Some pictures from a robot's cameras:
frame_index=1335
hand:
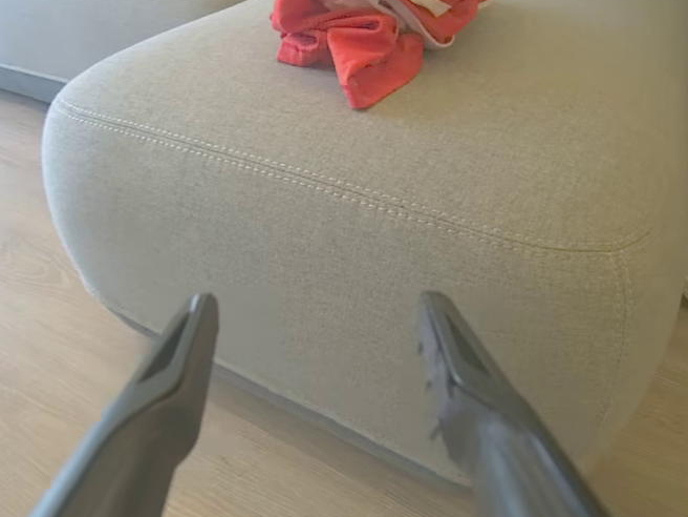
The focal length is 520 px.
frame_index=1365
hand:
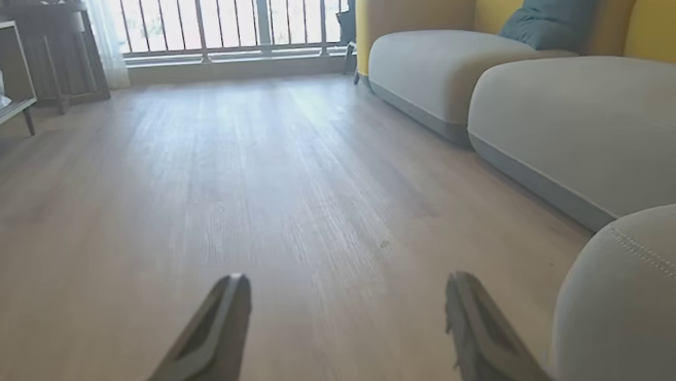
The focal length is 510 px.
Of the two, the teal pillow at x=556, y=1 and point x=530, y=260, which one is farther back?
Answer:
the teal pillow at x=556, y=1
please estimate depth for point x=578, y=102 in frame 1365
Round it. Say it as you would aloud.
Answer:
one hundred twenty-three centimetres
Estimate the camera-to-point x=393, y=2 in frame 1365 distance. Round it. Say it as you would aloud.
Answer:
two hundred seventy-four centimetres
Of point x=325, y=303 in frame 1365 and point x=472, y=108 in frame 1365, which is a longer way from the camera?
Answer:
point x=472, y=108 in frame 1365
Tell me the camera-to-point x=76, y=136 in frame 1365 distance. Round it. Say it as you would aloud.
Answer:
two hundred thirty-five centimetres
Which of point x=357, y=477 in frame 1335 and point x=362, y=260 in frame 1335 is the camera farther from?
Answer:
point x=357, y=477 in frame 1335
